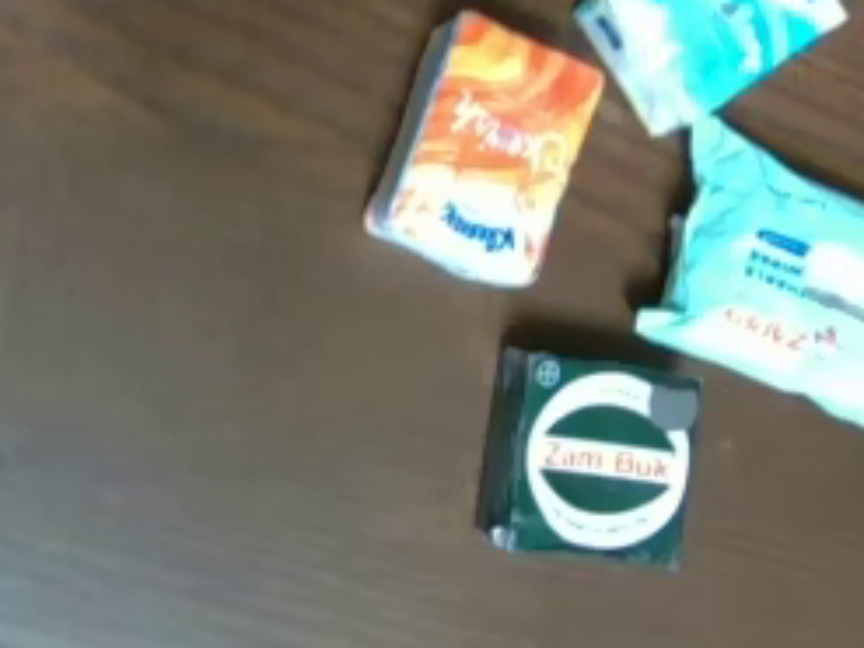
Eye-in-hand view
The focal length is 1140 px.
Prompt: When the wrist drifts right in the image from above the small teal pack at (697, 26), is it going toward or away from the teal wipes pouch at (827, 295)?
Response: Toward

Prompt: If the picture were rotated 270 degrees clockwise, would the teal wipes pouch at (827, 295) appear below or above the small teal pack at (697, 26)?
Response: Above

Prompt: Which of the small teal pack at (697, 26) or the teal wipes pouch at (827, 295) would a wiper moving downward from the image's top border reach sooner?
Response: The small teal pack

